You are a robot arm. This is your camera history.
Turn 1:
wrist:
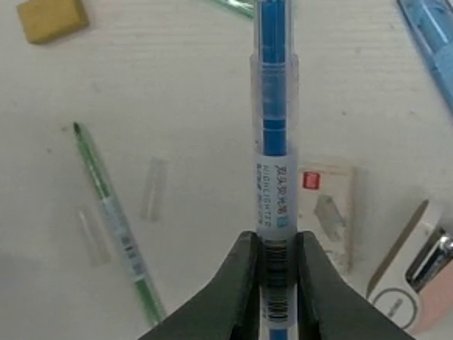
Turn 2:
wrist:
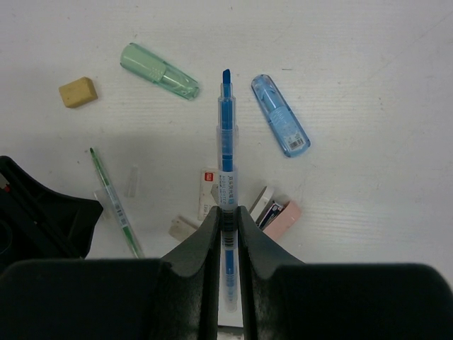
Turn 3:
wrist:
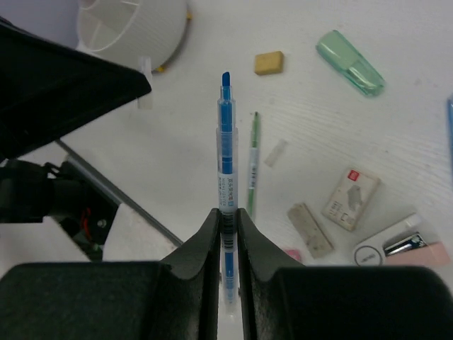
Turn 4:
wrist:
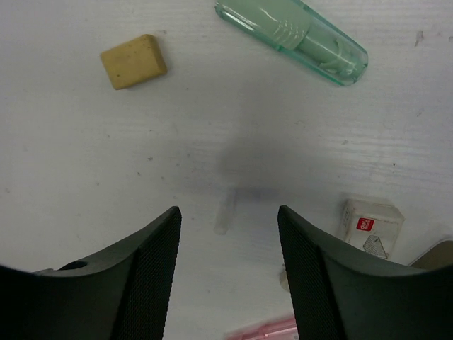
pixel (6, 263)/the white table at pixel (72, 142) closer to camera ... the white table at pixel (72, 142)
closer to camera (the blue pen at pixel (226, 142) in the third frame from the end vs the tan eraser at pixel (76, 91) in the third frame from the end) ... the blue pen
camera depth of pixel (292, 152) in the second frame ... 26.7 centimeters
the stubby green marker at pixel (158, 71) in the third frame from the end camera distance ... 27.4 centimeters
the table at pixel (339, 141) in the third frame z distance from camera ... 27.9 centimeters
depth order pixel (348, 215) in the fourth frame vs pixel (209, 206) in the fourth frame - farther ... pixel (209, 206) in the fourth frame
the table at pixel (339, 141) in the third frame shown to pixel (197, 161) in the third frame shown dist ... 18.2 centimeters
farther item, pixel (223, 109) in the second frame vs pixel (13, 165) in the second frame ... pixel (13, 165) in the second frame
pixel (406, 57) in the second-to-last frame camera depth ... 25.8 centimeters
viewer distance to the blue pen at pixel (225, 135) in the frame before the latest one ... 12.2 centimeters
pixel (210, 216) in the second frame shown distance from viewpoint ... 12.8 centimeters
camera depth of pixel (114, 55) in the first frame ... 33.9 centimeters
